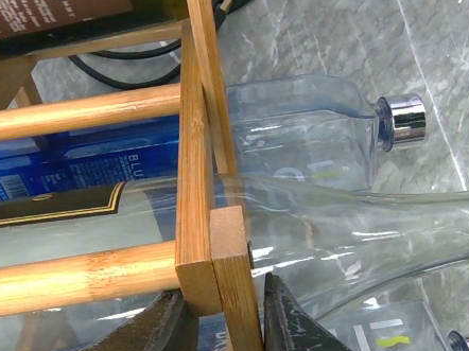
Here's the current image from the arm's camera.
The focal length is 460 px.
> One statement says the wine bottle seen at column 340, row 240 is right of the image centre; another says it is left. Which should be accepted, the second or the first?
the first
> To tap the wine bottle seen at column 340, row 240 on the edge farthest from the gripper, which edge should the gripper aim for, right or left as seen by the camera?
right
